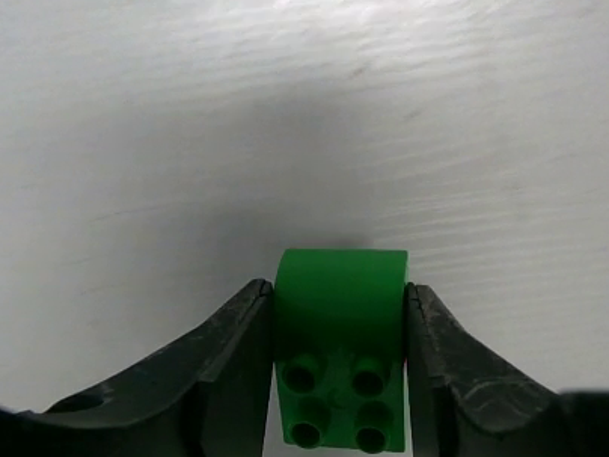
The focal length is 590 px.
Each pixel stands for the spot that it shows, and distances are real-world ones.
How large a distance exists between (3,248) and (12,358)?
3.5 centimetres

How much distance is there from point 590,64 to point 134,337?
0.159 metres

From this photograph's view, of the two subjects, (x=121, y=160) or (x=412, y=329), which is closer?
(x=412, y=329)

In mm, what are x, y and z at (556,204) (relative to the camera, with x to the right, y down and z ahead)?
(78, -8, 177)

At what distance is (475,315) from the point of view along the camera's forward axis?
186 millimetres

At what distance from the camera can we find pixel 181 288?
182 mm

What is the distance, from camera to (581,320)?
18.7cm

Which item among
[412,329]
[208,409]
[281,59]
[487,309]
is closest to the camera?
[208,409]

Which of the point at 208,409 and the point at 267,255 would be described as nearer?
the point at 208,409

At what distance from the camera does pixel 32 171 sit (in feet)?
0.566

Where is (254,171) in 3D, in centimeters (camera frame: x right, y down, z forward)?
(-1.4, -1.7, 17.3)

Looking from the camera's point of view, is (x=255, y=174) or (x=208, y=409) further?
(x=255, y=174)

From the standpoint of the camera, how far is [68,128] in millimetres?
170

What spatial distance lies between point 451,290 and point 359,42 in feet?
0.262

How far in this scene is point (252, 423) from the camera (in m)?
0.117

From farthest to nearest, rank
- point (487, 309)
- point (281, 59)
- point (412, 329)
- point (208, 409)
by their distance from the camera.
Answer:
point (487, 309)
point (281, 59)
point (412, 329)
point (208, 409)

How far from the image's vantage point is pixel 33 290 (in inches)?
7.15

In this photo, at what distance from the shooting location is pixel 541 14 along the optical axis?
0.533 feet

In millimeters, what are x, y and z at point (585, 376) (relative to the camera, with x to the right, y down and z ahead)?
(96, 50, 192)

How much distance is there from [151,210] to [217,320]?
2.74 inches

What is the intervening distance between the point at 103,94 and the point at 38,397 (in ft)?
0.314

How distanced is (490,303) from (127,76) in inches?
5.02

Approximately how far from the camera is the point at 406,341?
138 millimetres
